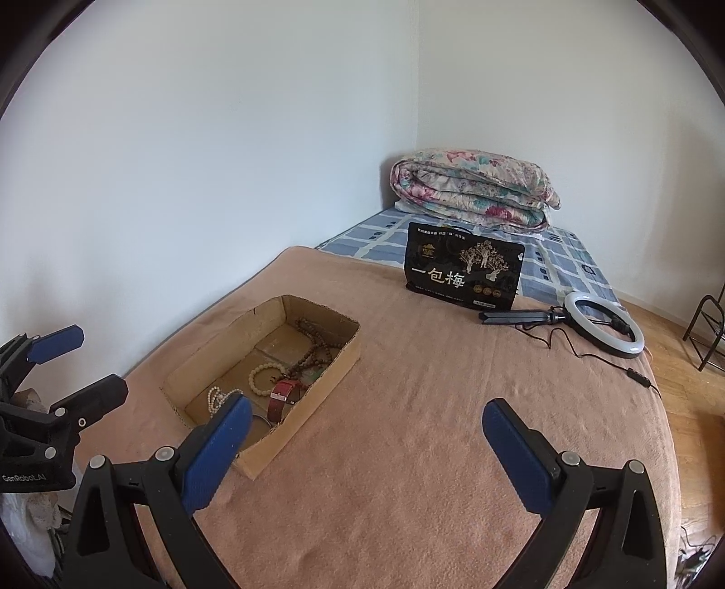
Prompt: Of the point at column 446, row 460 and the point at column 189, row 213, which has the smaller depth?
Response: Should be the point at column 446, row 460.

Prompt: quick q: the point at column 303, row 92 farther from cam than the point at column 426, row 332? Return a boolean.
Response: true

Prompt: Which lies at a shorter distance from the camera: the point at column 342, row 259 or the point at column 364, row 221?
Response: The point at column 342, row 259 is in front.

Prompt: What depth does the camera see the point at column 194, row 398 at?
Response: About 34.2 centimetres from the camera.

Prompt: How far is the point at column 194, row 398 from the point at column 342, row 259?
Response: The distance is about 49.9 centimetres.

